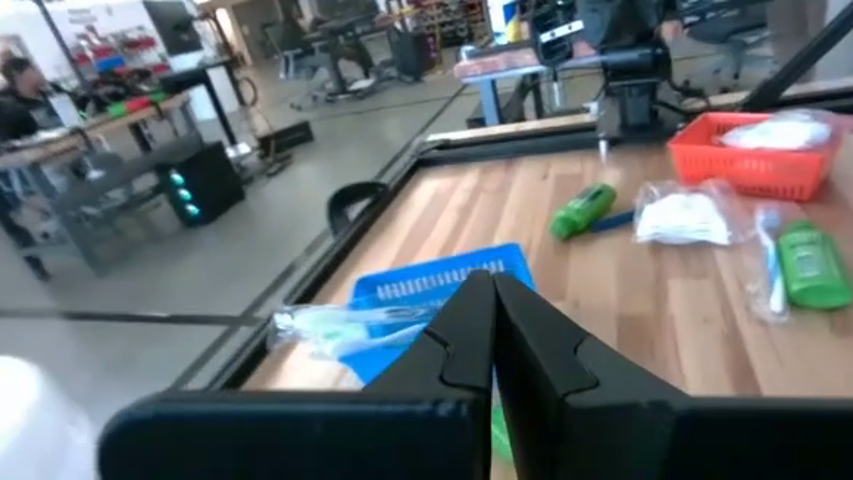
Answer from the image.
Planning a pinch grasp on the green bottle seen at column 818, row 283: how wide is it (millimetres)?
about 43 mm
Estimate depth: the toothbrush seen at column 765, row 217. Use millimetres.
about 463 mm
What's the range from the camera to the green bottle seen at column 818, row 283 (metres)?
about 0.350 m
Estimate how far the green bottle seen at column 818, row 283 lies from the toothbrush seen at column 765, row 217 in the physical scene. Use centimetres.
about 12.9 cm
